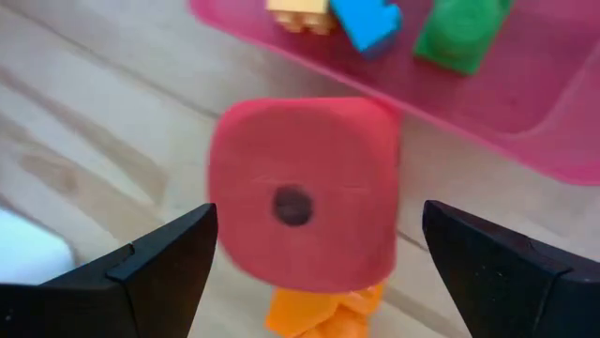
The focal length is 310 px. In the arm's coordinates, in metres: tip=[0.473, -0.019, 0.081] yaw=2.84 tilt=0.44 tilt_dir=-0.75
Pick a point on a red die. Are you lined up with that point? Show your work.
Red die: pixel (302, 192)
Where the gripper would land: (334, 214)
Gap right in the image ≈ -0.013 m
Gap up in the image ≈ 0.008 m
Image right, in the arm's axes = (cos(yaw), sin(yaw)) = (cos(2.84), sin(2.84)) = (-0.955, 0.297)
Image up, in the arm's axes = (-sin(yaw), cos(yaw)) = (-0.297, -0.955)
Move = gap right * image right + gap up * image up = -0.013 * (-0.955, 0.297) + 0.008 * (-0.297, -0.955) = (0.010, -0.012) m
New position = tip + move = (0.473, -0.019) + (0.010, -0.012) = (0.483, -0.031) m
Length of the move = sqrt(0.010^2 + (-0.012)^2) = 0.016 m
Lined up (within 0.02 m)? 0.016 < 0.02, so yes
